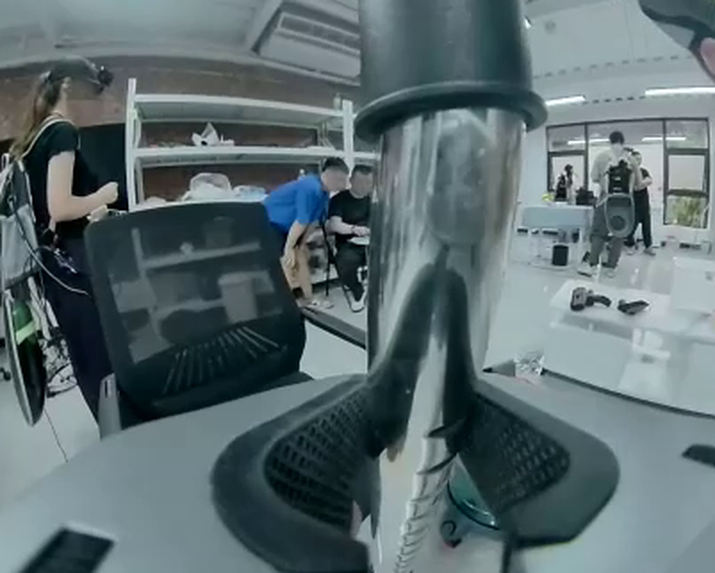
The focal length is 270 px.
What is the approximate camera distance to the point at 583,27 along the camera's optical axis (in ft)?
5.015

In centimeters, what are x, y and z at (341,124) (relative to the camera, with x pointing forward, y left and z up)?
(297.1, 25.7, 195.5)

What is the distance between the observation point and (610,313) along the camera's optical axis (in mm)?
983

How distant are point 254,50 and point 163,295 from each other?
130.16 inches

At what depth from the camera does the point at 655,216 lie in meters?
3.213

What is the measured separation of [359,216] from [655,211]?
228.17 inches

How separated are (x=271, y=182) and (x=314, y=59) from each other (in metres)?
1.556

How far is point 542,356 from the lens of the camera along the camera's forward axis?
1.333 meters

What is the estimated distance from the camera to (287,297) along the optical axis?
807mm

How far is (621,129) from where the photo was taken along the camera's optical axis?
313.1 centimetres

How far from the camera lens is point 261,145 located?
281.6 cm

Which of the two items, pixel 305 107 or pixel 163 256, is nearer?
pixel 163 256

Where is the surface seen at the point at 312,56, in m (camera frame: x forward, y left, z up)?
(2.476, 0.627, 2.572)

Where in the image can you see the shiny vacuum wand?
(430, 257)

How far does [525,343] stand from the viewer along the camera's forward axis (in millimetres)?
1659

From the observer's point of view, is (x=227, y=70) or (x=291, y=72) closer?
(x=227, y=70)

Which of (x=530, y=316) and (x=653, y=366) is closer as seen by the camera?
(x=653, y=366)

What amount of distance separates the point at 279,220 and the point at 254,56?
214.3 cm
